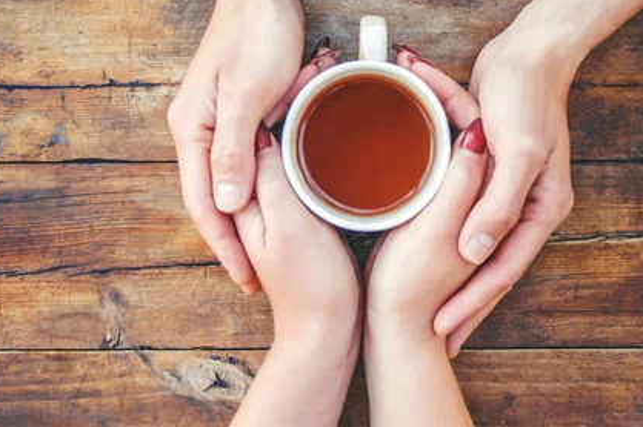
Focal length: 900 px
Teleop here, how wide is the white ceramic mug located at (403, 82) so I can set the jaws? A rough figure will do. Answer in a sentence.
I'd put it at 8 cm.

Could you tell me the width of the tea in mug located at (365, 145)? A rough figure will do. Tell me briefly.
Approximately 7 cm.

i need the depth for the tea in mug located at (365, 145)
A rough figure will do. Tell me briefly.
About 49 cm.

